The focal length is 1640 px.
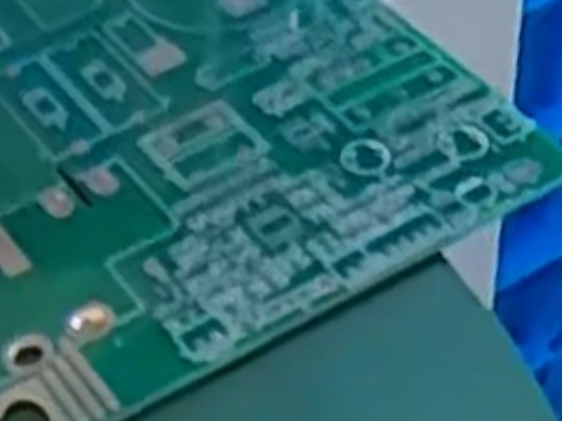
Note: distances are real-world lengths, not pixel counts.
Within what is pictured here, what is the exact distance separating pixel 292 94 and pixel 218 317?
2.09 inches

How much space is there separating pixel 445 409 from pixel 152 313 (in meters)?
0.05

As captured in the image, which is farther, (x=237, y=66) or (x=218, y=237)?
(x=237, y=66)

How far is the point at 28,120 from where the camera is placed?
0.923ft

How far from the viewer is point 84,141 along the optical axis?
0.28 metres

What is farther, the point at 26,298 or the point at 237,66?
the point at 237,66

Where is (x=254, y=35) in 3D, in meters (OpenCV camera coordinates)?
(-0.005, -0.032, 0.297)

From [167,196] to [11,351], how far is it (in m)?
0.04

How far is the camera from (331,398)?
247mm

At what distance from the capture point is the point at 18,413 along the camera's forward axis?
0.24 meters

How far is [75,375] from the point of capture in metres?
0.24

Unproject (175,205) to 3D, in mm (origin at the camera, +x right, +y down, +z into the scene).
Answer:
(-17, -1, 266)

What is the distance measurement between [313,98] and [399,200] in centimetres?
2.9

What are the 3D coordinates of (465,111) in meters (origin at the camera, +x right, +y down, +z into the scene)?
(0.031, -0.017, 0.281)

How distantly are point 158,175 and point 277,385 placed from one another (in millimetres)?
46

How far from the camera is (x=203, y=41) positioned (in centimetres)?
29.7

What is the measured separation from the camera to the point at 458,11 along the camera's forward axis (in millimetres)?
527

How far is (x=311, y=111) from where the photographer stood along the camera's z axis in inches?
11.08

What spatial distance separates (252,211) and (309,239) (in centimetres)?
1.1

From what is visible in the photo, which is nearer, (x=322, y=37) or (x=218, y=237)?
(x=218, y=237)

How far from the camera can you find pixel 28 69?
291 millimetres
